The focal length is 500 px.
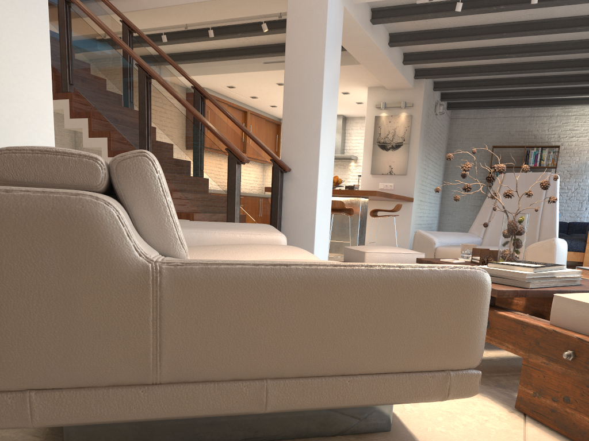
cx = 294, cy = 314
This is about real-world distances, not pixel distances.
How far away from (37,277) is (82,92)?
5040 mm

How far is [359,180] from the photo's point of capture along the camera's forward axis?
473 inches

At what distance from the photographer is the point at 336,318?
108 centimetres

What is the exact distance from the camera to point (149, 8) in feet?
19.5

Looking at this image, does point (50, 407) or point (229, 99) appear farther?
point (229, 99)

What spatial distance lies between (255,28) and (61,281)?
692 centimetres

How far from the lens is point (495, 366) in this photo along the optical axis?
220cm

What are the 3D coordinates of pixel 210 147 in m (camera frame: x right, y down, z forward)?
(-0.78, -1.54, 4.62)

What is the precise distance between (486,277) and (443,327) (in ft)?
0.53

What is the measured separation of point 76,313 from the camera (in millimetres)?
933

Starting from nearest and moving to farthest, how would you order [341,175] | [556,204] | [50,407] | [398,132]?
1. [50,407]
2. [556,204]
3. [398,132]
4. [341,175]

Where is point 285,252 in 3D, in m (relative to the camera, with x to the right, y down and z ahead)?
(-0.04, -0.29, 2.37)

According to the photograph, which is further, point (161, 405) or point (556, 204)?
point (556, 204)

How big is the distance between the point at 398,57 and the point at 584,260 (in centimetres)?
396

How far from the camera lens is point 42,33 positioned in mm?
2177

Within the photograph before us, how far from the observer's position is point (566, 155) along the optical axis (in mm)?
10708

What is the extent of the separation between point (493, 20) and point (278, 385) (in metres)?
6.87

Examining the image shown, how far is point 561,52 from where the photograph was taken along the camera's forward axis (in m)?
6.85

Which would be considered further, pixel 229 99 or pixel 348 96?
pixel 229 99

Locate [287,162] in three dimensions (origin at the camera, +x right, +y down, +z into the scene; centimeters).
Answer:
(-7, -162, 534)

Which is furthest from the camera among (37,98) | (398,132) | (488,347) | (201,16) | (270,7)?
(398,132)

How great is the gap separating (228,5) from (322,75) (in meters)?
1.68

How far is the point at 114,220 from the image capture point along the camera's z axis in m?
0.93
